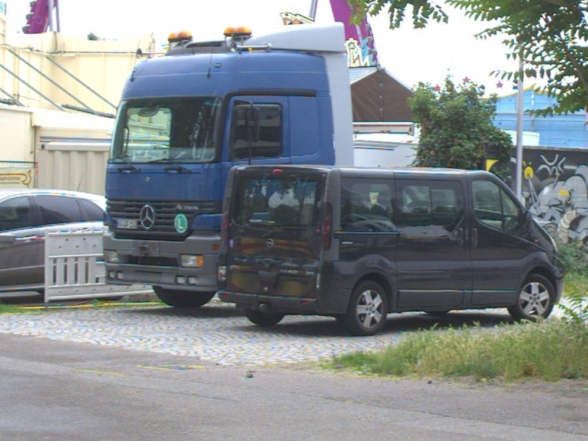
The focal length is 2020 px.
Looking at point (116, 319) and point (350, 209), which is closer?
point (350, 209)

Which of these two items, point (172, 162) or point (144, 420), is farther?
point (172, 162)

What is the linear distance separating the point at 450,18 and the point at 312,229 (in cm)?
626

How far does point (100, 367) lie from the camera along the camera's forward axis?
18.5m

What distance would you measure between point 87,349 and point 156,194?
5.99 meters

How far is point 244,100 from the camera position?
2551 cm

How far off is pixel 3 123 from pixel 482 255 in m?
12.8

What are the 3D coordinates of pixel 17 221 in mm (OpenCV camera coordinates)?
(-3974, 5, 29238)

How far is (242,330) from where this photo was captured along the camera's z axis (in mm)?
23305

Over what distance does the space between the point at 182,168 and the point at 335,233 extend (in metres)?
3.72

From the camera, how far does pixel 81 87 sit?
4313 centimetres

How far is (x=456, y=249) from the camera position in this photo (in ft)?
78.6

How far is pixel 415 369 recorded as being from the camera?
1775cm

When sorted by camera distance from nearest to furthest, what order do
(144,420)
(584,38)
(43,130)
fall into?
(144,420)
(584,38)
(43,130)

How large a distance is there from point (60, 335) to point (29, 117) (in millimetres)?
13769

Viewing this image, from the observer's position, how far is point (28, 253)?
2808 centimetres

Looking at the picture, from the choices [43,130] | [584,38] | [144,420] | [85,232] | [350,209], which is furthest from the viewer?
[43,130]

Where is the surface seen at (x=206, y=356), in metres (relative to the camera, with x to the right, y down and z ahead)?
(-0.86, 1.32, 19.89)

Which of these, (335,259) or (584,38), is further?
(335,259)

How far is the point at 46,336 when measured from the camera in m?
21.9

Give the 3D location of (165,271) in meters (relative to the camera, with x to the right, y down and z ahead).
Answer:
(-1.67, 0.66, 26.22)

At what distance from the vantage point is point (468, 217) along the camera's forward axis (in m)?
24.4

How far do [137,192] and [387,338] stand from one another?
17.4 feet
